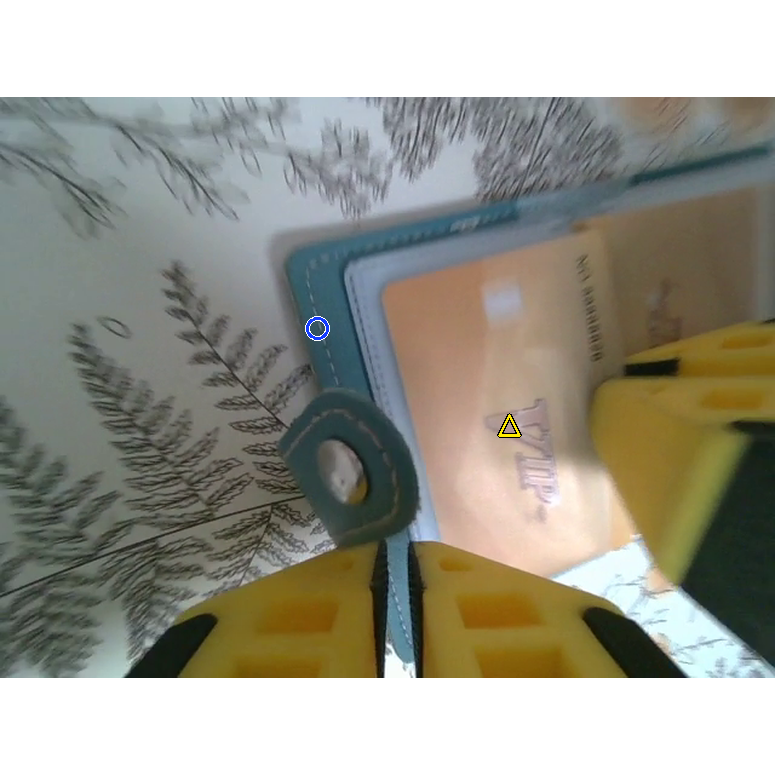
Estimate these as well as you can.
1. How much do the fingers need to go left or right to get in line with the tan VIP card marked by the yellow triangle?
2.6 cm right.
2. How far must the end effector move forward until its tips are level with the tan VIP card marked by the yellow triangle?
Approximately 2.7 cm.
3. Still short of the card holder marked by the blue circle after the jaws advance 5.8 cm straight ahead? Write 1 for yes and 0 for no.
0
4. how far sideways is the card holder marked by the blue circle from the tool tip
Something like 1.8 cm left.
